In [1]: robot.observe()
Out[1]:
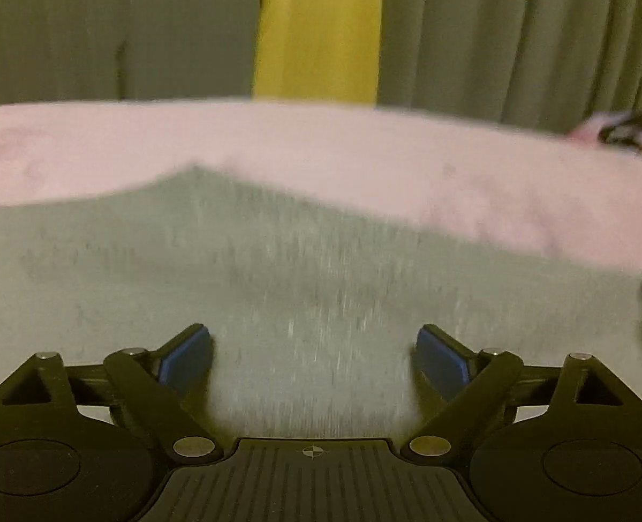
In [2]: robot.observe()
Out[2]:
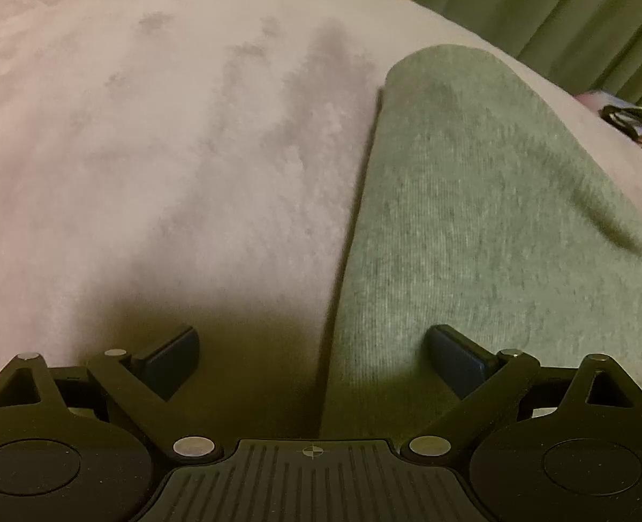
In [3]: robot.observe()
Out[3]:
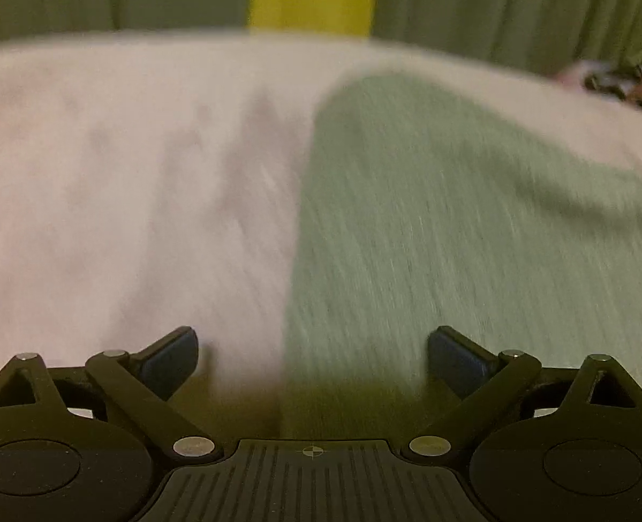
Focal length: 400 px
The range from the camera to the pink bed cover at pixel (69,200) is two hundred thirty-five millimetres.
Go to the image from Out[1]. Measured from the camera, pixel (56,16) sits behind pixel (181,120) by four hundred twenty-two millimetres.
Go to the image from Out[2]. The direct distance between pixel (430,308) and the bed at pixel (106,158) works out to one hundred sixty-eight millimetres.
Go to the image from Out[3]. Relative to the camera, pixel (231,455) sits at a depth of sixty-three millimetres.
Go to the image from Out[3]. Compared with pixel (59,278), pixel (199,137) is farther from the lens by eighty-three millimetres.
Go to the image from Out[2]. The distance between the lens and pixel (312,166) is two hundred seventeen millimetres.
